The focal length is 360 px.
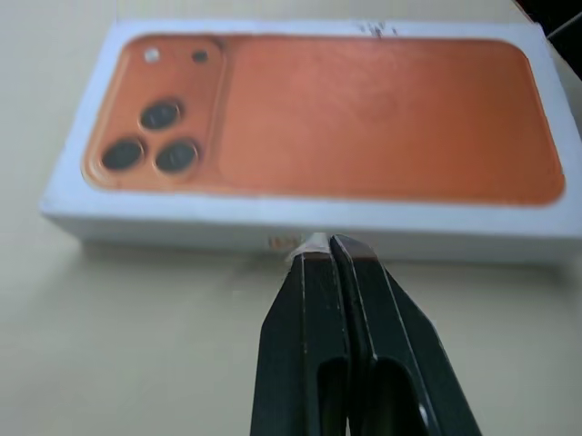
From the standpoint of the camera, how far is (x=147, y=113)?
5.30 inches

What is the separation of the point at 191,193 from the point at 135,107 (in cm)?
4.6

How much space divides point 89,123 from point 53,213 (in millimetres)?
37

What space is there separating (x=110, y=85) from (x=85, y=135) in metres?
0.02

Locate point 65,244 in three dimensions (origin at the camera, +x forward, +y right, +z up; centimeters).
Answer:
(13.4, -8.4, -0.9)

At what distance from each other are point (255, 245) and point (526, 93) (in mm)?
115

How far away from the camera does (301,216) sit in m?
0.11

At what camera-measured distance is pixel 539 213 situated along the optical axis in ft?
0.36

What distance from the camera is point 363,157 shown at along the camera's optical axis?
0.12m

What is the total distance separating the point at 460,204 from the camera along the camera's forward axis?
11.2cm

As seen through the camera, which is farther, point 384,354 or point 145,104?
point 145,104

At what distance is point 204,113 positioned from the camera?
13.3 cm

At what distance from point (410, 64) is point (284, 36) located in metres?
0.05

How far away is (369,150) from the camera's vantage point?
4.84 inches

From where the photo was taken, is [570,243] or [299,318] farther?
[570,243]

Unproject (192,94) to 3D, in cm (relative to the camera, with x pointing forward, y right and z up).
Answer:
(13.7, -3.7, 4.9)

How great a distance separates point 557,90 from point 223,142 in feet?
0.41

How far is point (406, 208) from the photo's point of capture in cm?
11.2

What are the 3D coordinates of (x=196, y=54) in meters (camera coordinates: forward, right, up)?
(0.146, -0.038, 0.068)

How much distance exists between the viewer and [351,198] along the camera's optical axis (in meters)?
0.12

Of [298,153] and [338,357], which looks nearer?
[338,357]
